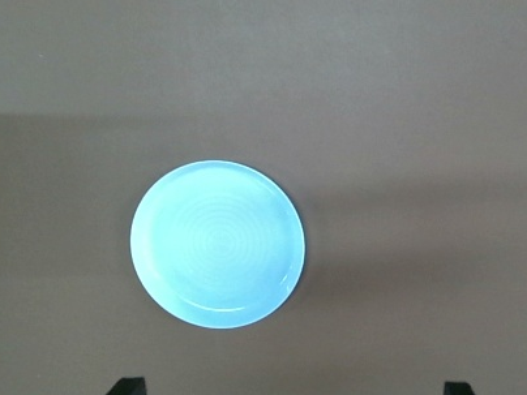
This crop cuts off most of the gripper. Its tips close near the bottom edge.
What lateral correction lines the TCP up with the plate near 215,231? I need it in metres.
left by 0.112 metres
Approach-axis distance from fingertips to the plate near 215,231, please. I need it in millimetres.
385 millimetres
